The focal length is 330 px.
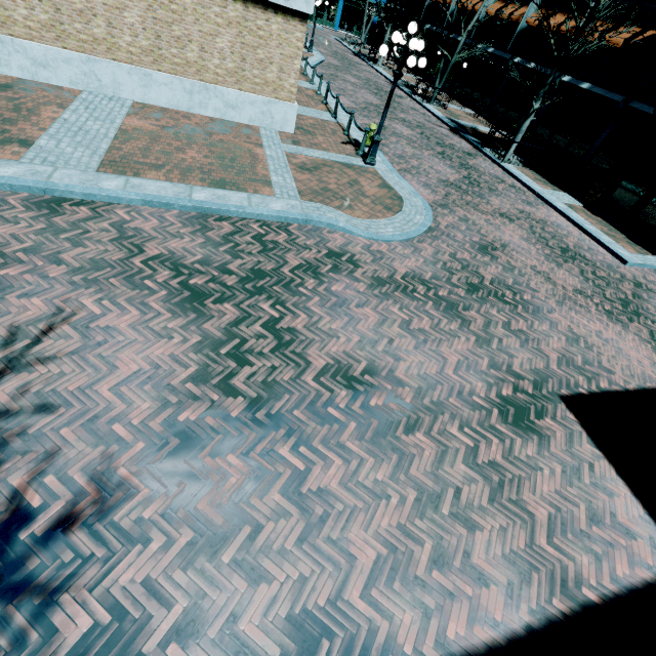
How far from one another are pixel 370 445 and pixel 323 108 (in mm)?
15859

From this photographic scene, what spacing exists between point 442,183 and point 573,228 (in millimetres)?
5417

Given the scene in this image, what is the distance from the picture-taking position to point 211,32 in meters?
9.32

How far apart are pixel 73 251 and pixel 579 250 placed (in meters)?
14.0

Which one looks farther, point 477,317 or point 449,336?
point 477,317

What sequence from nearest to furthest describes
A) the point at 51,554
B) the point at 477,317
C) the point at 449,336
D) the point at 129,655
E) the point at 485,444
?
the point at 129,655 < the point at 51,554 < the point at 485,444 < the point at 449,336 < the point at 477,317

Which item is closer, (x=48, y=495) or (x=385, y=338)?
(x=48, y=495)

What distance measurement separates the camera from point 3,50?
8.64 metres

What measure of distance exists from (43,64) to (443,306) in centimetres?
1244

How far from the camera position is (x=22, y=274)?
15.6ft

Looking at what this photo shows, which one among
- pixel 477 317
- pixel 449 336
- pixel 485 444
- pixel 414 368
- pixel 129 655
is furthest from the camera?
pixel 477 317

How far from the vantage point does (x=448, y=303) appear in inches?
275

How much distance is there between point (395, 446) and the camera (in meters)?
4.38

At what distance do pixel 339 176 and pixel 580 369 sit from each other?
25.9ft

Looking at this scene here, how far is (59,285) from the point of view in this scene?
15.7 ft

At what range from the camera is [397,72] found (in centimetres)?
946

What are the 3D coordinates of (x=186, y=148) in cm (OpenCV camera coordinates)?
(-375, -475, 866)

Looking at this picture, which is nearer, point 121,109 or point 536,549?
point 536,549

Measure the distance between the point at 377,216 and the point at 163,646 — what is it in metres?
8.87

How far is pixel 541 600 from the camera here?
11.7 ft

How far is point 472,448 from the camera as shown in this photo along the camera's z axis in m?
4.66

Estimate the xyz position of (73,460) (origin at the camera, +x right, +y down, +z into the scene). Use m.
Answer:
(-2.61, 1.36, 3.36)

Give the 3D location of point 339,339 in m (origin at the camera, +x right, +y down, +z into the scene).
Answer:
(0.20, 0.20, 5.46)
